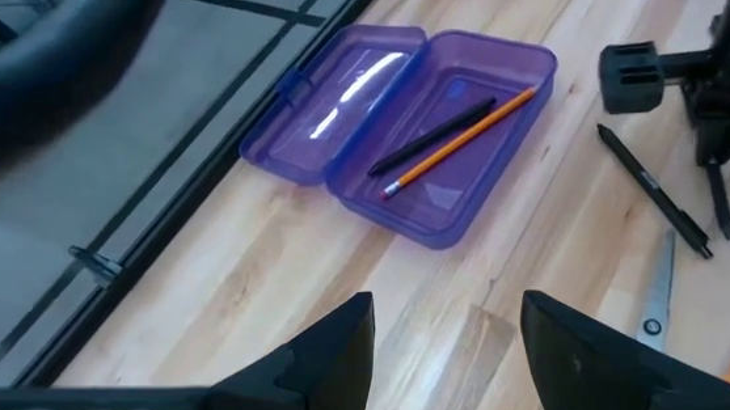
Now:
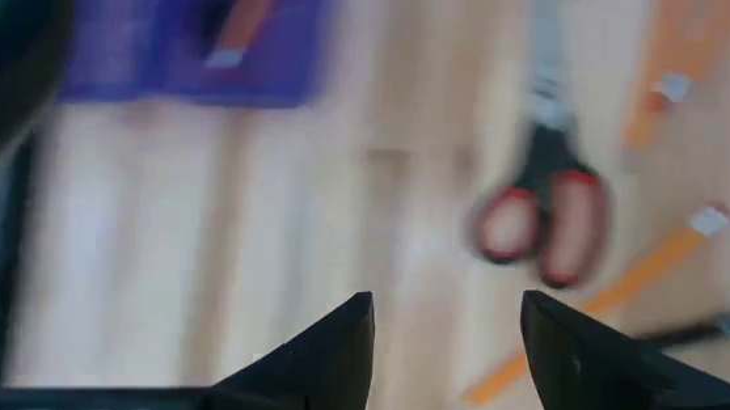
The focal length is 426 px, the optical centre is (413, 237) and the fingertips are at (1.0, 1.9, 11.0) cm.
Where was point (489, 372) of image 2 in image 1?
out of view
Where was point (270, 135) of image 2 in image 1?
[399, 261]
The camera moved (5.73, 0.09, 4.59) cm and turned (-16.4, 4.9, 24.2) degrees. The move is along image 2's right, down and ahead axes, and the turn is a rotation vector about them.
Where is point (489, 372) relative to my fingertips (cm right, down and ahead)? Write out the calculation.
Same point in image 1: out of view, so can't triangulate
Estimated depth: about 25.2 cm
Right of the camera = (x - centre x) * depth / focal length = (489 - 413) * 25.2 / 426 = 4.5 cm
Down from the camera = (y - centre y) * depth / focal length = (372 - 237) * 25.2 / 426 = 8.0 cm
From the fingertips = (right, down, depth) - fingertips = (4.5, 8.0, 25.2) - (1.0, 1.9, 11.0) = (3.5, 6.1, 14.2) cm
Would closing now pinch that exact spot? no
